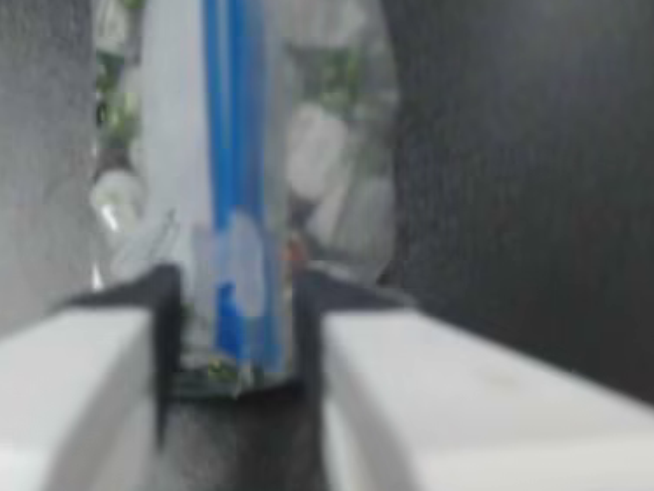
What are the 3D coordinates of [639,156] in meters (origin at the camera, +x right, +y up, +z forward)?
(0.091, 0.026, 0.334)

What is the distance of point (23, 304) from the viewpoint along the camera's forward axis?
0.292 meters

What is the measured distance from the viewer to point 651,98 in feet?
1.116

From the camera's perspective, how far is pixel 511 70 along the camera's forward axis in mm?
334

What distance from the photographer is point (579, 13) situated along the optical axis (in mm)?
344

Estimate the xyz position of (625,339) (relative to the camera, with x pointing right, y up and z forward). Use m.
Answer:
(0.083, -0.026, 0.318)

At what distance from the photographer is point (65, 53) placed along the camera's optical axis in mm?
313

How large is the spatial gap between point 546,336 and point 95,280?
12.5 cm

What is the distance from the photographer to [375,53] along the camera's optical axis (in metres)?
0.320

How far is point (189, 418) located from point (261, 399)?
2.0 centimetres

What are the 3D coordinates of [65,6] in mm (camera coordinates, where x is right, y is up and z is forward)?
(-75, 69, 316)

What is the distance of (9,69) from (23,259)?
56mm

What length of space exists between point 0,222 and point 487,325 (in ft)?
0.447

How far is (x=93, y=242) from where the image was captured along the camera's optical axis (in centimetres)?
29.7

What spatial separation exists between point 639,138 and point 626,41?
0.031 metres

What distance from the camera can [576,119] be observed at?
334 mm

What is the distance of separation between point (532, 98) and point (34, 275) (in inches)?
6.01

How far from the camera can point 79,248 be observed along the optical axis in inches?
11.77
